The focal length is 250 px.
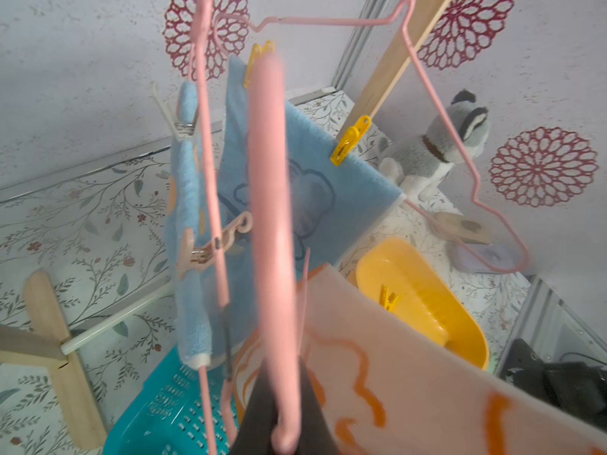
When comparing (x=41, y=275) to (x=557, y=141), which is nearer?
(x=41, y=275)

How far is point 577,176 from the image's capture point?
0.557m

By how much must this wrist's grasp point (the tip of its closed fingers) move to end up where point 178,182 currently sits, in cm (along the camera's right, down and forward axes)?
(-10.3, -8.6, 11.7)

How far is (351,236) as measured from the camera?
0.319 m

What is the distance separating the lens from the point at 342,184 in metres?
0.293

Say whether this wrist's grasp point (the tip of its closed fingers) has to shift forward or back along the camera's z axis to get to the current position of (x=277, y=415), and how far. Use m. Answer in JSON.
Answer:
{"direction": "back", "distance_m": 0.025}

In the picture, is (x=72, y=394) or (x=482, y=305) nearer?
(x=72, y=394)

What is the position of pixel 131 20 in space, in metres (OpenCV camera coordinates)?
(-0.244, -0.276, 0.343)

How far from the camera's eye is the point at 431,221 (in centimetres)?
62.4

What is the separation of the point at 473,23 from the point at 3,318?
946mm

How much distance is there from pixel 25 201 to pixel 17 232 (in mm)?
51

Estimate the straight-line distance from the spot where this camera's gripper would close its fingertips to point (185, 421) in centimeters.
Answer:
30.6

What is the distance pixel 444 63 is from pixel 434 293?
512 millimetres

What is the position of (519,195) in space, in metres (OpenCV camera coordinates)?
(0.513, -0.073, 0.639)

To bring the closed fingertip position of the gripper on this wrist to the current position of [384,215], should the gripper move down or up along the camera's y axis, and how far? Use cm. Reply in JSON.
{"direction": "up", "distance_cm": 6.2}

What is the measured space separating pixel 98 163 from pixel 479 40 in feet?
2.649

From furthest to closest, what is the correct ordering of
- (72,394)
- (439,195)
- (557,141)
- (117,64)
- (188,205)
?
(439,195) > (557,141) > (117,64) > (72,394) > (188,205)

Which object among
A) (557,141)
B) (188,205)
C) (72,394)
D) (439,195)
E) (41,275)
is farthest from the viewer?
(439,195)

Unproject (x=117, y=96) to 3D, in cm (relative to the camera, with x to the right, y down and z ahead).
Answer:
(-30.7, -20.3, 39.9)

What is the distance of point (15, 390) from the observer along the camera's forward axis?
276mm

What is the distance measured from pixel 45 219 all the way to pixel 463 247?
2.613 feet

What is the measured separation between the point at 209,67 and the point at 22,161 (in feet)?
1.115

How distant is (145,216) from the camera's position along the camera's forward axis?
0.414 metres

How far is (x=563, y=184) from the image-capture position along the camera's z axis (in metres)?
0.578

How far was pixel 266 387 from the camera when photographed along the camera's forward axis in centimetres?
7.6

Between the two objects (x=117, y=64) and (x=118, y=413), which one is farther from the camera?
(x=117, y=64)

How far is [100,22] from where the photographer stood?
0.320m
